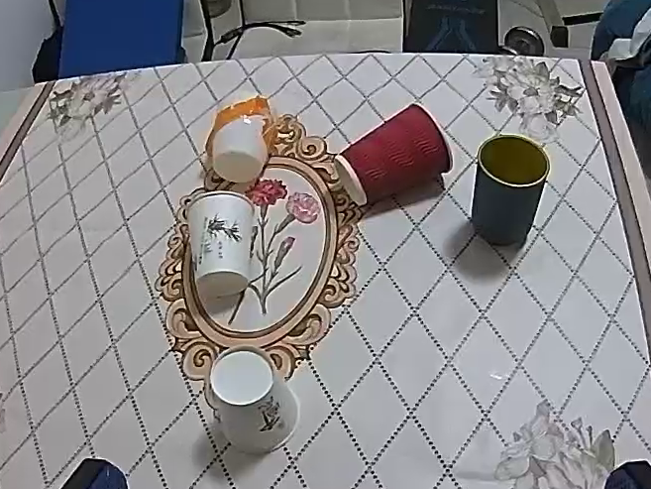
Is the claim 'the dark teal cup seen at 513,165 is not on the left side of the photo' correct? yes
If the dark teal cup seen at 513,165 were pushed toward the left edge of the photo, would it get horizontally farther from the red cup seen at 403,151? no
